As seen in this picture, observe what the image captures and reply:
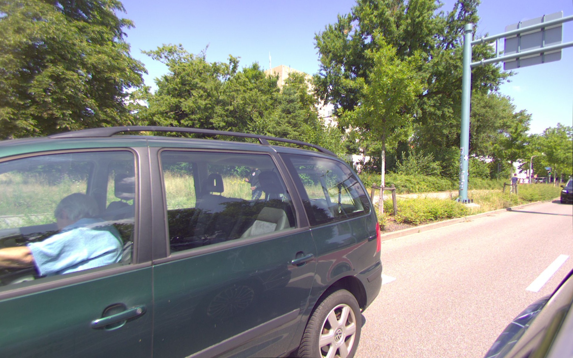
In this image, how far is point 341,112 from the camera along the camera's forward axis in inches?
338

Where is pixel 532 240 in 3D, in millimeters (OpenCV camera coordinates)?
(6040, 1501, 7155)

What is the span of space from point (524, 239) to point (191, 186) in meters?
8.61

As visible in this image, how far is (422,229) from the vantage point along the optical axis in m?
8.34

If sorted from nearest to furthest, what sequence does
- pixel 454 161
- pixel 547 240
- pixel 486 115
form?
1. pixel 547 240
2. pixel 454 161
3. pixel 486 115

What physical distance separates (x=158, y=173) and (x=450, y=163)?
29019 millimetres

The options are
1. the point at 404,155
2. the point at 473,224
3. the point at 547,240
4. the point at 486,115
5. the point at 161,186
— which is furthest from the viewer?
the point at 486,115

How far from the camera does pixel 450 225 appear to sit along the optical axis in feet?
29.9

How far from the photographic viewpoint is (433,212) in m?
9.66

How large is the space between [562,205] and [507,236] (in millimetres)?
12224

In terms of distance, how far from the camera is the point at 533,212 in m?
12.8

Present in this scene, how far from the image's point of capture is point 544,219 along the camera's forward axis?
10.6 metres

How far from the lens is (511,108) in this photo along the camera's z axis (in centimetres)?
3796

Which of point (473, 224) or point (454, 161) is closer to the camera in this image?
point (473, 224)

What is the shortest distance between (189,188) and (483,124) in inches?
1585

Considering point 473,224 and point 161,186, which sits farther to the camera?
point 473,224

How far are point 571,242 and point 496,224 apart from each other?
8.17 ft

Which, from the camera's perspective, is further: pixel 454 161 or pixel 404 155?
pixel 454 161

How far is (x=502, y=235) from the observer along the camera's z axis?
24.8 feet

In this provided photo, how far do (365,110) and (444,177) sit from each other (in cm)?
2030

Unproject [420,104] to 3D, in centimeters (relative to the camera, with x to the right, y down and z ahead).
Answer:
(1095, -544, 2356)

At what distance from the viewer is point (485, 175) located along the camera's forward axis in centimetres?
3364

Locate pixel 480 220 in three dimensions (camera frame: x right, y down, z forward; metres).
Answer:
(6.82, 1.50, 10.22)
